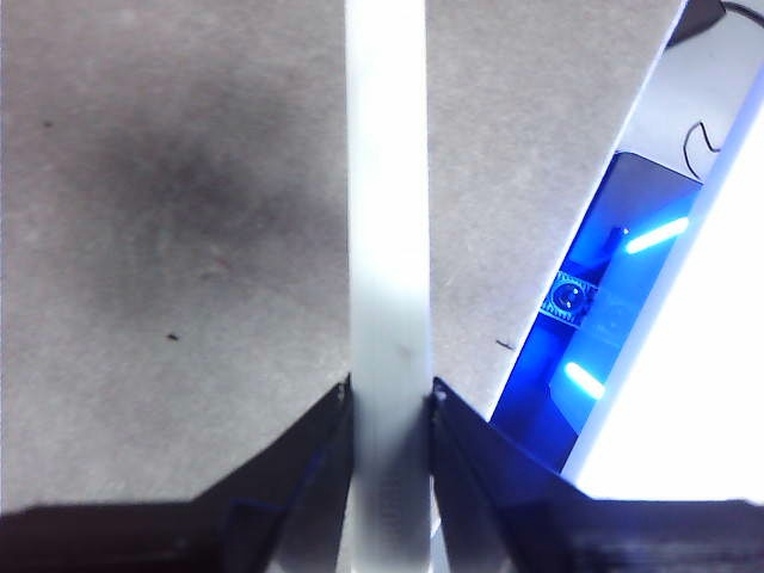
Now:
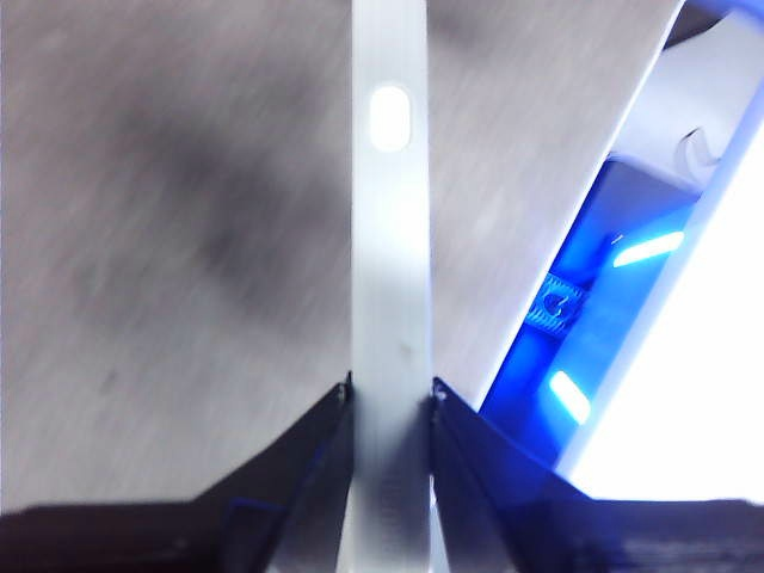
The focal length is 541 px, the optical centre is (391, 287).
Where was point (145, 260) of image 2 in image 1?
[201, 220]
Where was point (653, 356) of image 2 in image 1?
[683, 297]
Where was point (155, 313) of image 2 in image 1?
[211, 269]
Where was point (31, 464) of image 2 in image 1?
[93, 418]
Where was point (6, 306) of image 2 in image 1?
[69, 266]
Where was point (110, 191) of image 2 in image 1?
[168, 156]
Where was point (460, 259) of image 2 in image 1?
[498, 211]
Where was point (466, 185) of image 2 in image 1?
[502, 142]
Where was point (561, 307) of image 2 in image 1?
[571, 300]
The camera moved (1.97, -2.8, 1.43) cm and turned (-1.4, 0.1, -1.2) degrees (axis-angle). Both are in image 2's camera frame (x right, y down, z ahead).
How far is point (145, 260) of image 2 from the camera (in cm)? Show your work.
Match in image 1: (201, 220)
Lens distortion: small
Without the rotation = (201, 220) rotated by (1.4, -0.1, 1.2) degrees = (201, 202)
Disparity in y = 202 − 260 = -58 px
Pixels from centre = 202 − 287 = -85 px
Depth = (focal length × move down − pixels from centre × move ahead) / disparity = (541 × (-2.8) − (-85) × 1.43) / (-58) = (-1514.8 − (-121.55)) / (-58) = -1393.25 / (-58) = 24.0 cm
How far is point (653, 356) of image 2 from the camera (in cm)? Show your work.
Match in image 1: (683, 297)
Lens distortion: small
Without the rotation = (683, 297) rotated by (1.4, -0.1, 1.2) degrees = (682, 290)
Disparity in y = 290 − 356 = -66 px
Pixels from centre = 290 − 287 = 3 px
Depth = (focal length × move down − pixels from centre × move ahead) / disparity = (541 × (-2.8) − 3 × 1.43) / (-66) = (-1514.8 − 4.29) / (-66) = -1519.09 / (-66) = 23.0 cm
